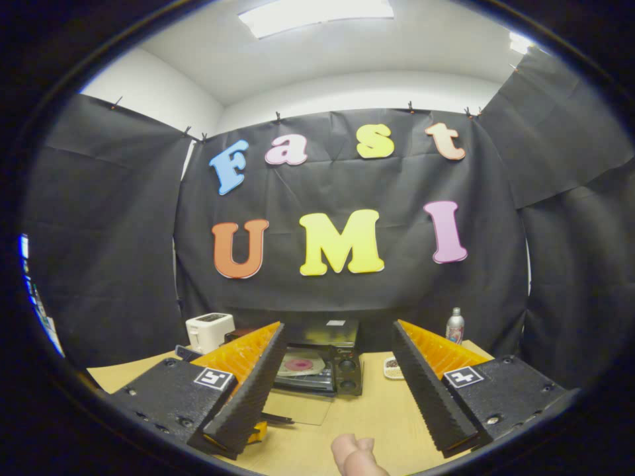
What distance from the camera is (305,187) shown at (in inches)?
39.06

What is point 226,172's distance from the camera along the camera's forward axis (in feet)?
3.422

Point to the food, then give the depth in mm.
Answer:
(301,363), 537 mm

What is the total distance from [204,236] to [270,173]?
508 mm

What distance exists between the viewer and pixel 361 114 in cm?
102.4

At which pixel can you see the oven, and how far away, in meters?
(342, 354), 0.392 meters

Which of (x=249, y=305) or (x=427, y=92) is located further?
(x=427, y=92)

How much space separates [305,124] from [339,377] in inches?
51.80

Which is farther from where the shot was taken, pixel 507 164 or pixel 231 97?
pixel 231 97

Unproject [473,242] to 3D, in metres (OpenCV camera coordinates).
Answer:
(0.696, 0.018, 0.763)

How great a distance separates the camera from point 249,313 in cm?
91.2

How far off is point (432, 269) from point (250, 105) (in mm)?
2053

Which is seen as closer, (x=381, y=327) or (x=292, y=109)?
(x=381, y=327)

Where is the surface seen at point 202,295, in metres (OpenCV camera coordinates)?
(-0.611, 0.336, 0.958)

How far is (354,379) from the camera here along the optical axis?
0.379 metres

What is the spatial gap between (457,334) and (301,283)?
0.665m

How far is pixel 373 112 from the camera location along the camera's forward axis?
1.012 meters

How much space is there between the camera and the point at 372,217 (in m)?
0.893

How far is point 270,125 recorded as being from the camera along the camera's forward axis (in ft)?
3.640
